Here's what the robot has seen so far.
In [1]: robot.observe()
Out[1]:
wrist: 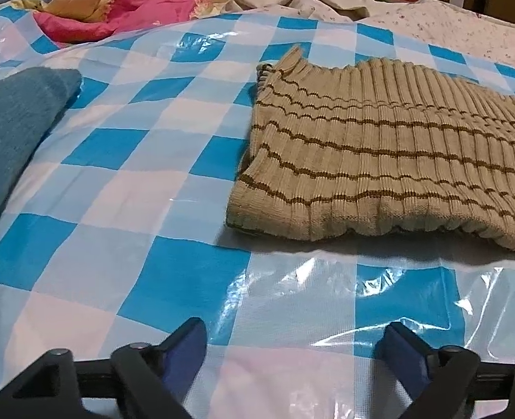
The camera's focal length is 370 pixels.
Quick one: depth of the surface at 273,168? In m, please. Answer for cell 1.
0.204
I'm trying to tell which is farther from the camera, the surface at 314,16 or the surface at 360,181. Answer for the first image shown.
surface at 314,16
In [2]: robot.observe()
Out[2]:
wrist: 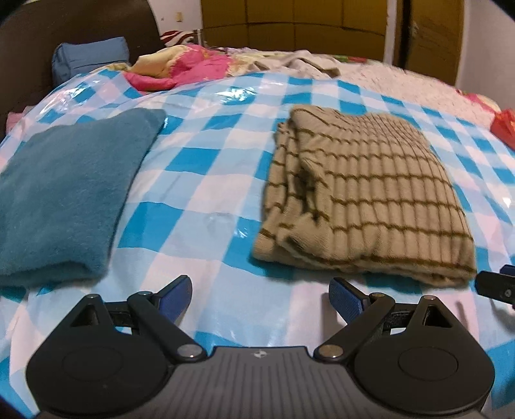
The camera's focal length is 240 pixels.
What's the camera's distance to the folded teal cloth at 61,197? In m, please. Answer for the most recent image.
0.156
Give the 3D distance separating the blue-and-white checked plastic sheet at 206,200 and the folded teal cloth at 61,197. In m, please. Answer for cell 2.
0.141
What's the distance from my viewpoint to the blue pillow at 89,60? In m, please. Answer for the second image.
0.521
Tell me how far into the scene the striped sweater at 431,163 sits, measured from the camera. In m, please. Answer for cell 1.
0.210
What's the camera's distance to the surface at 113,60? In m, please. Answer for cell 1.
0.407
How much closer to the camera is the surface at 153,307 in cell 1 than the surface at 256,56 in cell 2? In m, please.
0.683
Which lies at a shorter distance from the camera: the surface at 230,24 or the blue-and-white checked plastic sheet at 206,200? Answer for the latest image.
blue-and-white checked plastic sheet at 206,200
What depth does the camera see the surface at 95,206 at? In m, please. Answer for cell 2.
0.171
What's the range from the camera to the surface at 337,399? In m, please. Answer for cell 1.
0.131
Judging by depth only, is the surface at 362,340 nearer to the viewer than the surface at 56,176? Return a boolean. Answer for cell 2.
True
